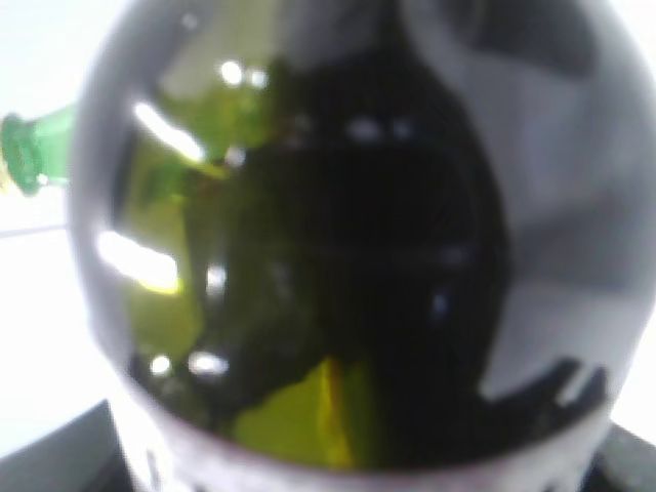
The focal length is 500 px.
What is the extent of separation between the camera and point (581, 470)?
2.69 inches

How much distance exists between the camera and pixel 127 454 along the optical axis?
0.233 feet

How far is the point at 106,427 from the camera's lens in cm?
7.8
